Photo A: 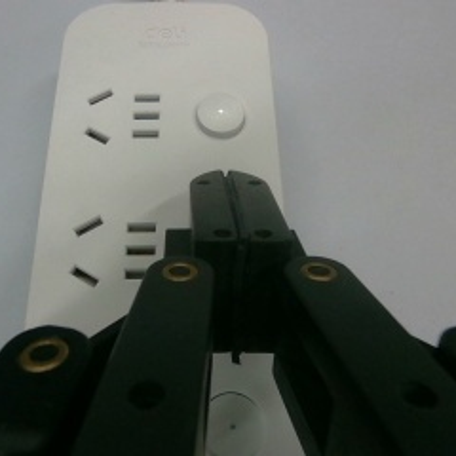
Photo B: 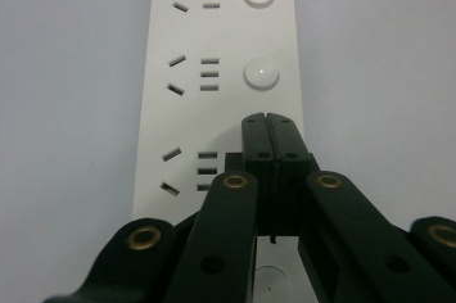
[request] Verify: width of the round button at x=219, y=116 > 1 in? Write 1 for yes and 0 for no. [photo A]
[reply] 0
